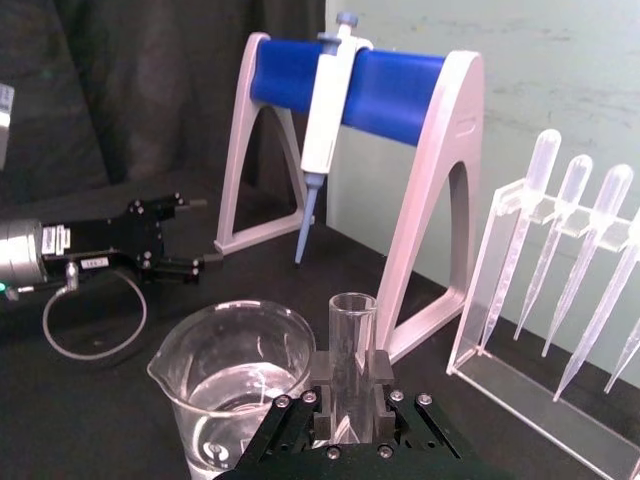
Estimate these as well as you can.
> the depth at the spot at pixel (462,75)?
0.280 metres
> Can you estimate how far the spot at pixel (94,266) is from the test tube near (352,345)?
0.302 metres
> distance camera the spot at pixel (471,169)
0.340 metres
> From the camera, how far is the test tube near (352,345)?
0.141 metres
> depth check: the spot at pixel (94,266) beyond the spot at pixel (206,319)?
yes
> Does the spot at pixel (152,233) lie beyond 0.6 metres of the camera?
no
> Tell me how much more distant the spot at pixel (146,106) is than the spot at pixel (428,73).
0.435 metres
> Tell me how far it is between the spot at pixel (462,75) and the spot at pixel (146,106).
0.645 metres
